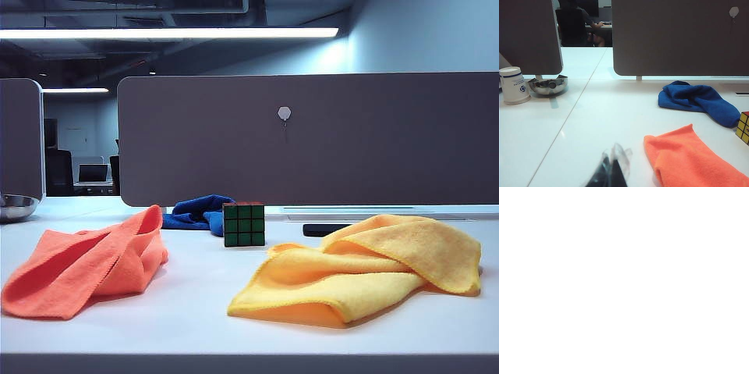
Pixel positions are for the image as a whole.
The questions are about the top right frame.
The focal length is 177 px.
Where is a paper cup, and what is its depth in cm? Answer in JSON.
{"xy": [514, 85], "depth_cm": 51.1}
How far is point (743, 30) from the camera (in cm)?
62.6
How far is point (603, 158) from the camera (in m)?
0.329
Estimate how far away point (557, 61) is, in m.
0.667
